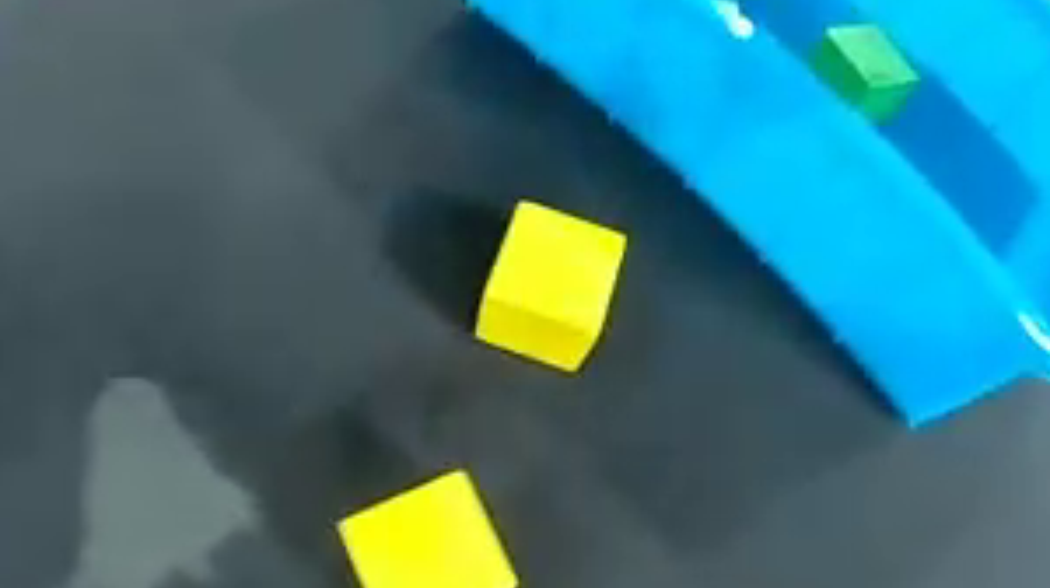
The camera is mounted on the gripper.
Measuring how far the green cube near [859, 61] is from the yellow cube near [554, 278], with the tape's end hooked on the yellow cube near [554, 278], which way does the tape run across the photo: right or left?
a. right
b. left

a

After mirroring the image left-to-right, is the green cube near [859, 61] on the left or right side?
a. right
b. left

b

